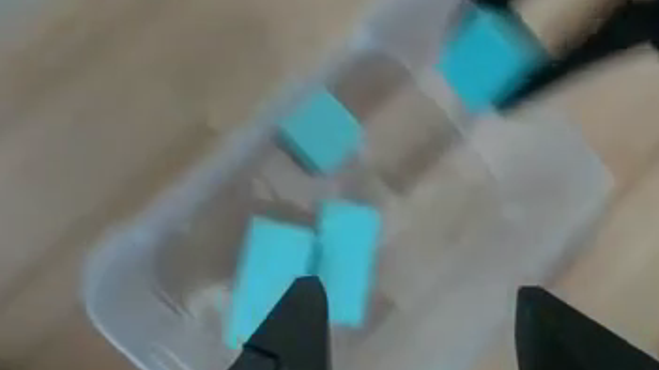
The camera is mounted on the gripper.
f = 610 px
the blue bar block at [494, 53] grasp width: 3.5 cm.
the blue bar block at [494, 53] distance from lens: 23.6 cm.
